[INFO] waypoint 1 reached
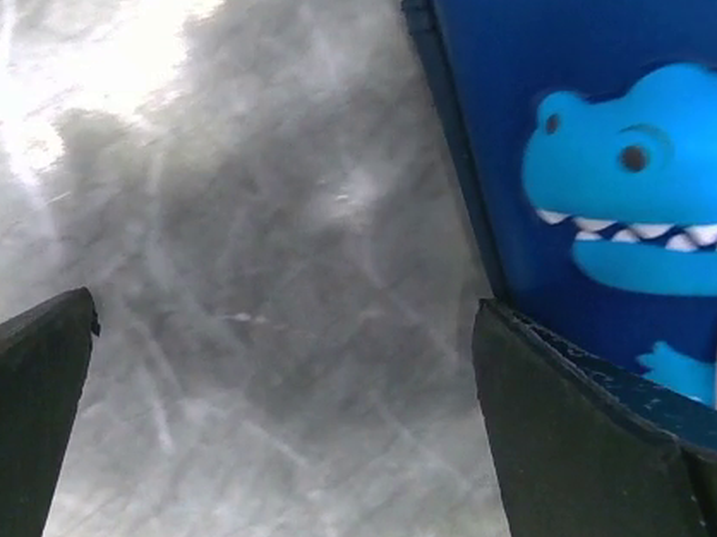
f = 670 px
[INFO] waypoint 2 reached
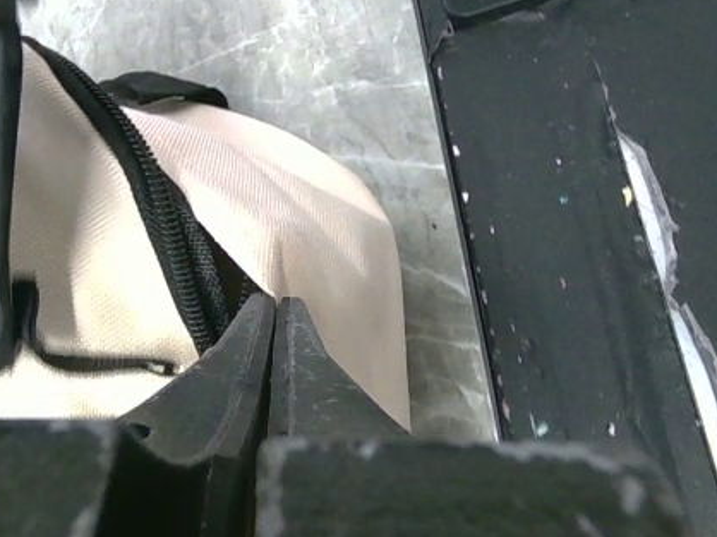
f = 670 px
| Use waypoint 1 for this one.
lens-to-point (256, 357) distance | 0.162 m |
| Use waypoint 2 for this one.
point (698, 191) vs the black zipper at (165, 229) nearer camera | The black zipper at (165, 229) |
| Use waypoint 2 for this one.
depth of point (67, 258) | 0.156 m |
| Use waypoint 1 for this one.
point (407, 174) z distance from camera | 0.154 m |
